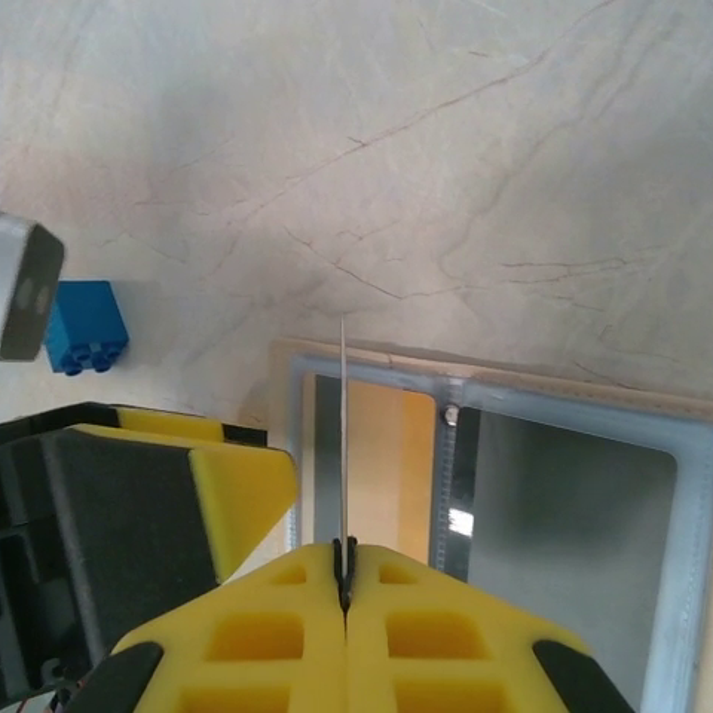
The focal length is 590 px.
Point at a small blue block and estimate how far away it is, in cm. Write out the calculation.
Location: (85, 329)
Edges: (86, 281), (86, 369)
Span in pixels = 369 - 281 = 88 px
Actual span: about 4.7 cm
Depth = focal length * actual span / span in pixels = 590 * 4.7 / 88 = 31.5 cm
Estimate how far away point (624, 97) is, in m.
0.131
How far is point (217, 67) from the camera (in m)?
0.235
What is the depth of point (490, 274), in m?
0.159
